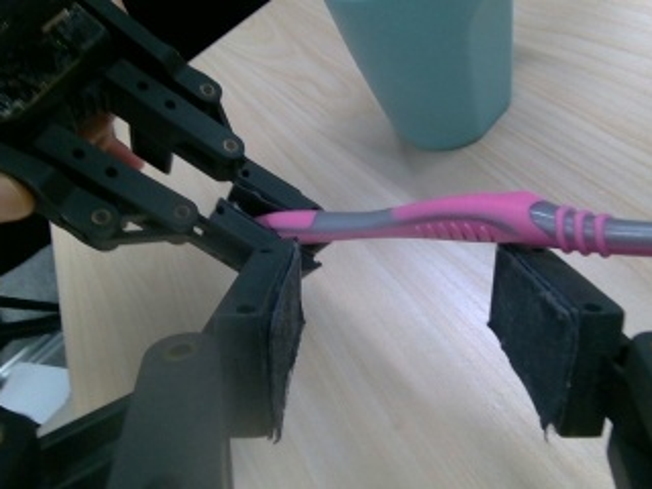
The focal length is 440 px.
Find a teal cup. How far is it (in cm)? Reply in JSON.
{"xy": [424, 62], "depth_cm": 20.0}
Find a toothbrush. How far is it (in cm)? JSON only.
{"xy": [437, 219], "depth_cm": 10.4}
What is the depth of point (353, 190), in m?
0.266
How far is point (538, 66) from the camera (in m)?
0.263
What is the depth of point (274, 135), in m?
0.327
